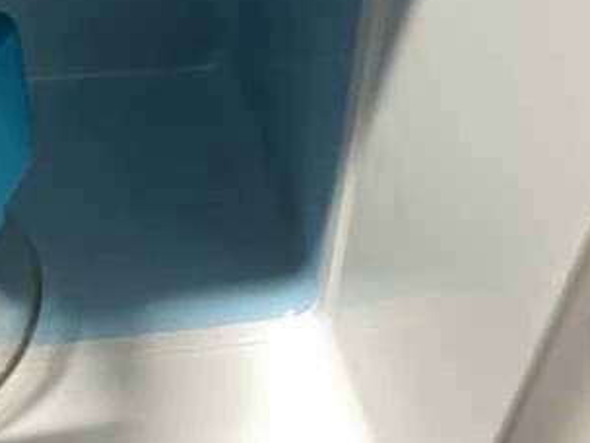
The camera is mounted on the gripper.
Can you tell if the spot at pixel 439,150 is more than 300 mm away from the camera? No
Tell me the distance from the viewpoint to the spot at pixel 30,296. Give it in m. The depth is 0.237 m.
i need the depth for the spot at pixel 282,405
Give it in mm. I'd say 220 mm.
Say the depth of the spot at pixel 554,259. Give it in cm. I'd say 12.1 cm.
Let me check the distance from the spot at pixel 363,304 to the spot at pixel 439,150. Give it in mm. About 60 mm apart.
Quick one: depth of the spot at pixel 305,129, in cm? It's 23.5 cm away.
